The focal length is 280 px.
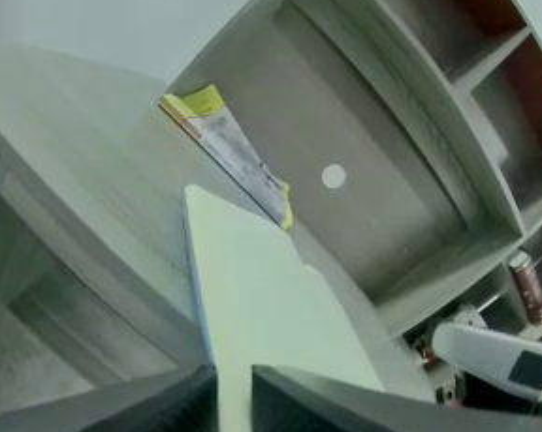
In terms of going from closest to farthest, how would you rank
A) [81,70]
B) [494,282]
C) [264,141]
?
[81,70], [264,141], [494,282]

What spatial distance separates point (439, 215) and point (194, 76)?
565mm

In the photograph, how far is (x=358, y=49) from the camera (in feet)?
1.547

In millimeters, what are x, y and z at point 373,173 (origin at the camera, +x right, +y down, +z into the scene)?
(210, -87, 571)

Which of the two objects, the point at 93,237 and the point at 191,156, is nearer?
the point at 93,237

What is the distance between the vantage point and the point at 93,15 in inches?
17.83

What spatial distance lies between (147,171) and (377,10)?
0.402 metres

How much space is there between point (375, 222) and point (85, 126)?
0.564 m

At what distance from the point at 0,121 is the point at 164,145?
172 millimetres

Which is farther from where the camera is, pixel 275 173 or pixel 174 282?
pixel 275 173

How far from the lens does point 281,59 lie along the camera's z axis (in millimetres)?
496

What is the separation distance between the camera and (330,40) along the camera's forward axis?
475 mm

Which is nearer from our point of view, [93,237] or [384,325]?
[93,237]

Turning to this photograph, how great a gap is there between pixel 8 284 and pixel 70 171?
1.094 ft

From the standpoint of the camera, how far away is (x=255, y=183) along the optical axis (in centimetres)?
40.8

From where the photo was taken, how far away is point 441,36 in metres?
0.469

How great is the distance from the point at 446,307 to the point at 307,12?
73.2 cm

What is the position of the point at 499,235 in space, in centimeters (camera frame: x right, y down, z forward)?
(46.8, 3.6, 50.8)

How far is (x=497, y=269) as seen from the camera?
532mm

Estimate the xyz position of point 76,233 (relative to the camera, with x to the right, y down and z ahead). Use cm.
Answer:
(-10.0, 0.9, 12.6)

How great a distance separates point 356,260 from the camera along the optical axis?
0.635 meters

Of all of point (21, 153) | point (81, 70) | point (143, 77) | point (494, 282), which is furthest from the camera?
point (494, 282)

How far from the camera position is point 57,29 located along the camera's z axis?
45.5cm
